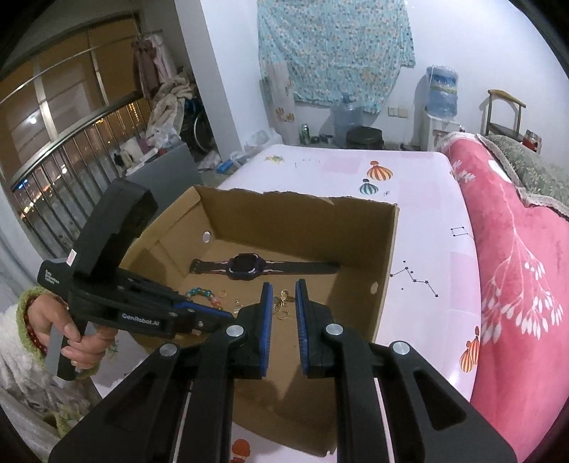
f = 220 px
Estimate depth: pixel (200, 142).

1.89 m.

If you measured from the camera, would pixel (175, 167) or pixel (346, 345) be closer?

Pixel (346, 345).

How far away does pixel (231, 361) sit from the point where this was shot?

0.07 m.

Say how far pixel (262, 103) is from pixel (346, 345).

2.13 m.

Please report the distance between the lens and pixel (262, 103).

1.77 m.

